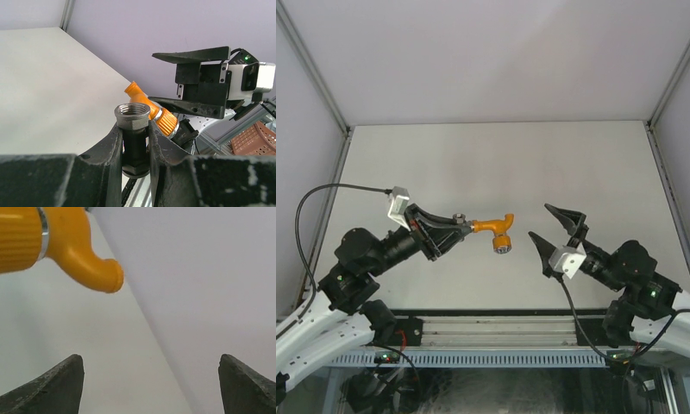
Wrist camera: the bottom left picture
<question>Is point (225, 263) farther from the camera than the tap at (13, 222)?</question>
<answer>yes</answer>
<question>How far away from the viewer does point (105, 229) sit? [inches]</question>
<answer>Maybe 37.6 inches.</answer>
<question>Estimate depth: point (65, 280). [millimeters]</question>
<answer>657 millimeters from the camera.</answer>
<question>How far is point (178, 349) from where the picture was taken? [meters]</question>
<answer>About 0.790 meters from the camera.</answer>
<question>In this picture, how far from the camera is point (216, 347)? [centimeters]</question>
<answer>73.1 centimeters, roughly.</answer>
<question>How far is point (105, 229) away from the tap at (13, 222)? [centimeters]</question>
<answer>It's about 85.6 centimeters.</answer>
